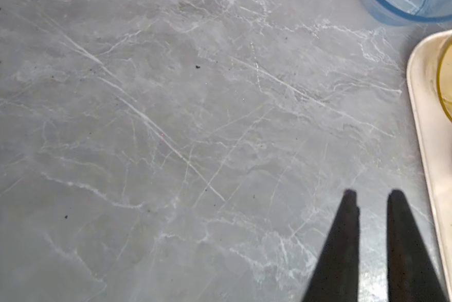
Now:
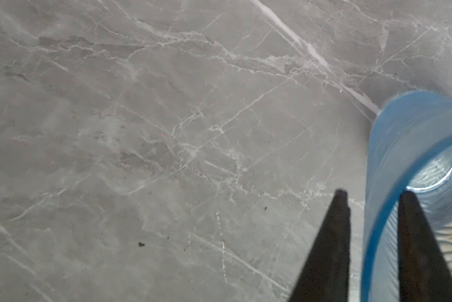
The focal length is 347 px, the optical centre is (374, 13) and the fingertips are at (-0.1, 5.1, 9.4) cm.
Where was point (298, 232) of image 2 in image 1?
[311, 54]
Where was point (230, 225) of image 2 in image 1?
[261, 51]
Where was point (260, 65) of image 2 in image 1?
out of view
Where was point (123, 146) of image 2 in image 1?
out of view
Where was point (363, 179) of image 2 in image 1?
[356, 15]
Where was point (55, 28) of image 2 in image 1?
out of view
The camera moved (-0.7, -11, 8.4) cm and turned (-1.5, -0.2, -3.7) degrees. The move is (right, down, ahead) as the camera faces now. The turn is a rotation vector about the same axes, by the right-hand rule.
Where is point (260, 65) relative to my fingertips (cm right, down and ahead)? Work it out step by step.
Same point in image 1: out of view, so can't triangulate
Depth ≈ 23.0 cm
Right of the camera ≈ -7.6 cm
Down from the camera ≈ 3.2 cm
From the fingertips = (right, down, depth) - fingertips = (-7.6, 3.2, 23.0) - (-0.1, 5.1, 9.4) = (-7.5, -1.9, 13.6) cm
Would closing now pinch that exact spot? no
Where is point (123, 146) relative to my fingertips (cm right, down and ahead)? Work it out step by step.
Same point in image 1: out of view, so can't triangulate
Depth ≈ 22.1 cm
Right of the camera ≈ -16.0 cm
Down from the camera ≈ 7.9 cm
From the fingertips = (right, down, depth) - fingertips = (-16.0, 7.9, 22.1) - (-0.1, 5.1, 9.4) = (-15.9, 2.8, 12.7) cm
Would closing now pinch that exact spot? no
